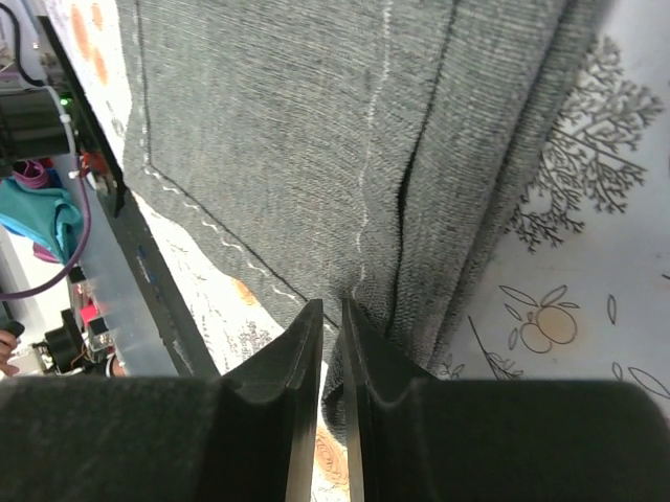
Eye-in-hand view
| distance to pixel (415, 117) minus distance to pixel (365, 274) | -3.6 cm |
